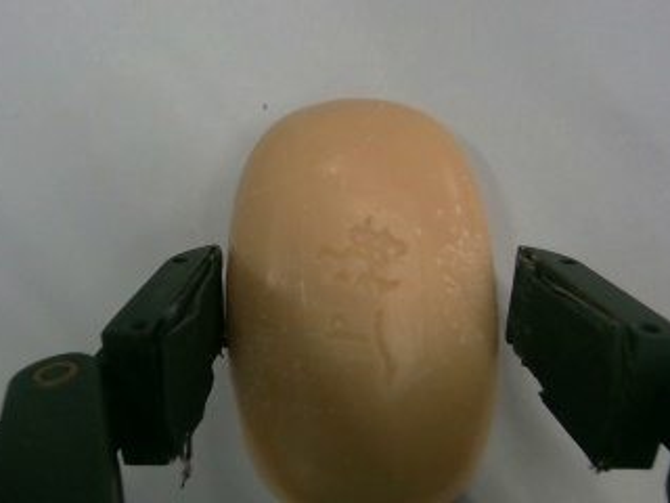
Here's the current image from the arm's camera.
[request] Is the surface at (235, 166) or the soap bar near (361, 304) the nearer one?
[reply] The soap bar near (361, 304)
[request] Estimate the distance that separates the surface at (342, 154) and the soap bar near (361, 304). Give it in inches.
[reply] About 1.1 in
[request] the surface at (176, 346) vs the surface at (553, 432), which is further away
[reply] The surface at (553, 432)
